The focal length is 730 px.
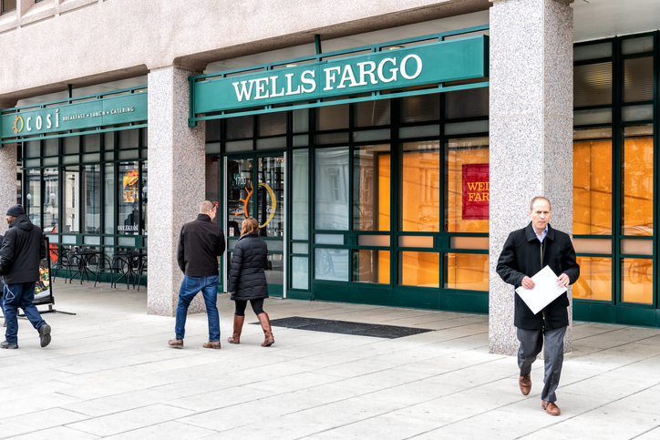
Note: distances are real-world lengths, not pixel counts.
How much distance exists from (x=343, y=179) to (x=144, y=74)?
4001 millimetres

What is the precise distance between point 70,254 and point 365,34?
10.5 m

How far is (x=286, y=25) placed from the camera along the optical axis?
1023 cm

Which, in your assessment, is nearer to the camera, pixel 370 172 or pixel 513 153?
pixel 513 153

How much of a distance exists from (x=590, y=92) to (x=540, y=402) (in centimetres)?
599

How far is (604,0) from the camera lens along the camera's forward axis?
8.58m

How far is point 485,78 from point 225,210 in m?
7.39

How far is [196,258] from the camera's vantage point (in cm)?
879

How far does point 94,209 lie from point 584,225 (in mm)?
12002

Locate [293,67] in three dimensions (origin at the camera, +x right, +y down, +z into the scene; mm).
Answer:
(-524, -2162, 10312)

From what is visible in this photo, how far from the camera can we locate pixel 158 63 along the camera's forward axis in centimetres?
1179

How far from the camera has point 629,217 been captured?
33.8 feet

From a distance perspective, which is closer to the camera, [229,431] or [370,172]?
[229,431]

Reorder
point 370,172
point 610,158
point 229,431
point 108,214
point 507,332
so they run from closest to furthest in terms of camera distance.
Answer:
point 229,431 → point 507,332 → point 610,158 → point 370,172 → point 108,214

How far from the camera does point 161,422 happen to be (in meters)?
5.55

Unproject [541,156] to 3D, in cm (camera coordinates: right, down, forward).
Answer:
(228, -69, 784)

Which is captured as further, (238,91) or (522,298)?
(238,91)

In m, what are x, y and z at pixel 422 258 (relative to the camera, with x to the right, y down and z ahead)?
(1.54, 0.64, 12.12)

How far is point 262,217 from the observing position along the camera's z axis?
14250 millimetres

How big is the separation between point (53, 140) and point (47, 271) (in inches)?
330

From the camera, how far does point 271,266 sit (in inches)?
555

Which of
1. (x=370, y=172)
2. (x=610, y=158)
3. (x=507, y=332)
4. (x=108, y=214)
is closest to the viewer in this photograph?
(x=507, y=332)

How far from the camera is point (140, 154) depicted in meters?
16.7
